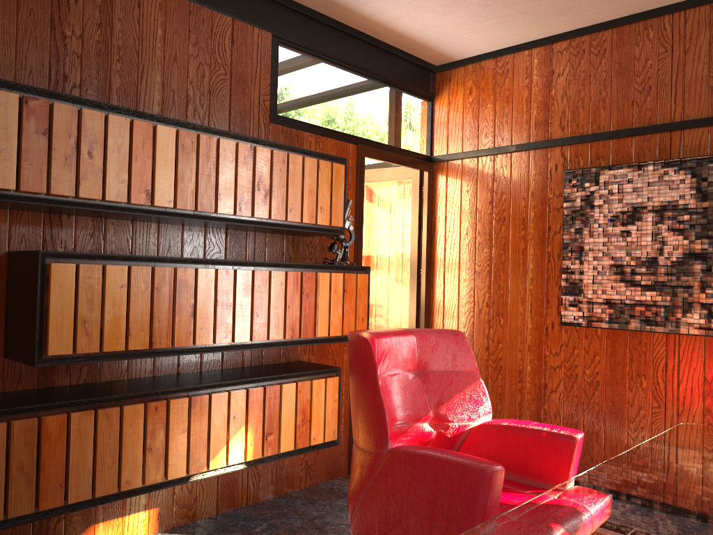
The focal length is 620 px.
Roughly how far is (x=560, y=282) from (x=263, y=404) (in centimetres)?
183

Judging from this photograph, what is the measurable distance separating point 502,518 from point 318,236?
2252 millimetres

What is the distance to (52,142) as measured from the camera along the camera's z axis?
207 cm

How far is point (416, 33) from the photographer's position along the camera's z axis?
3.60 metres

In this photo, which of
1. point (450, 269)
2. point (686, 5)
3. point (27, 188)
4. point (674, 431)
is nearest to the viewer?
point (27, 188)

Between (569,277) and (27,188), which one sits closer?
(27,188)

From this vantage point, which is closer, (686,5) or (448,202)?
(686,5)

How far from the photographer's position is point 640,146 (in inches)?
128

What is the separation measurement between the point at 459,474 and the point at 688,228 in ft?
6.69

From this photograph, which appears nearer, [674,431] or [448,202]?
[674,431]

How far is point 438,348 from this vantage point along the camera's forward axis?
2315 mm

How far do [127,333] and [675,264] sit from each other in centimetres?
255

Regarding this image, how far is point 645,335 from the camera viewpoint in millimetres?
3194

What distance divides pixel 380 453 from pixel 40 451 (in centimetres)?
114

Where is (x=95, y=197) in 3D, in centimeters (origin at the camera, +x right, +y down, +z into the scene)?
(-92, -25, 217)

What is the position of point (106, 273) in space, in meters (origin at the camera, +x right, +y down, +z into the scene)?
(-0.89, 0.02, 2.21)

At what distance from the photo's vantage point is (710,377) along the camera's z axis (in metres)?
2.98

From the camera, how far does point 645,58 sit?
3.23m

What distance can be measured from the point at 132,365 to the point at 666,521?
2.07m

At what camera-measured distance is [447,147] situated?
4.08 meters

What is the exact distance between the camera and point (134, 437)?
229 centimetres

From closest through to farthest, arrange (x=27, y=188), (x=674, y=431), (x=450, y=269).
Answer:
(x=27, y=188) < (x=674, y=431) < (x=450, y=269)

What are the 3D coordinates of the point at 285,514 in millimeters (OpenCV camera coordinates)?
(-339, 1182, 2958)
